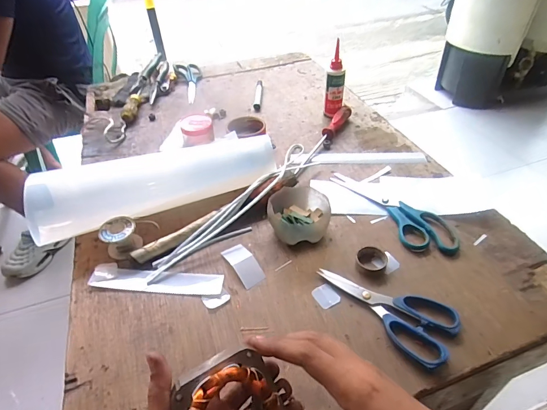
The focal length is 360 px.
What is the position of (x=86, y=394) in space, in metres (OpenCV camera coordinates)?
(-0.205, 0.208, 0.392)

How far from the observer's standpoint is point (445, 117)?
6.710 feet

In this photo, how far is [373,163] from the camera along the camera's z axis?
0.68m

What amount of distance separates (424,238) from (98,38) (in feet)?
4.07

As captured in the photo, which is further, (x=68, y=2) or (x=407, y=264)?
(x=68, y=2)

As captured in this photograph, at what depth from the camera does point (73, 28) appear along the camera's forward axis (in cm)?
122.3

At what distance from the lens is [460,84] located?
224.4 centimetres

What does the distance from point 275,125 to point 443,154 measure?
1.25 metres

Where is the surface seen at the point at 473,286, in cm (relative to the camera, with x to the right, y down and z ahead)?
(26.6, 10.8, 47.2)

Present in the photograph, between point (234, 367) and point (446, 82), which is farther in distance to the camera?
point (446, 82)

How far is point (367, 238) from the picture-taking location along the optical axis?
1.775 ft

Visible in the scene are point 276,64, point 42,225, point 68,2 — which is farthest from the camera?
point 68,2

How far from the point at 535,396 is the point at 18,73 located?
1845 mm

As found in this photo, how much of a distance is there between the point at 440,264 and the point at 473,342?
0.11 m

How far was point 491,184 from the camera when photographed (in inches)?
60.84

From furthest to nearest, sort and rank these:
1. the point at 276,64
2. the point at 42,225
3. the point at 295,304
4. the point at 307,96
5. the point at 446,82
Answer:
1. the point at 446,82
2. the point at 276,64
3. the point at 307,96
4. the point at 42,225
5. the point at 295,304

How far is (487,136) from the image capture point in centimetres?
193.0

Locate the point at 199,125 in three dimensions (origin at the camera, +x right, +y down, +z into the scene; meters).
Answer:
(-0.134, -0.145, 0.649)

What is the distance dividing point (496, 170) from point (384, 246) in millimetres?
1324

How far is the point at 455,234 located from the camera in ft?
1.74

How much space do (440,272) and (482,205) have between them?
126.2 cm

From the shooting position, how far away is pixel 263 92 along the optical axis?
918 millimetres

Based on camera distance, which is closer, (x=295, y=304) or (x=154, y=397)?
(x=154, y=397)
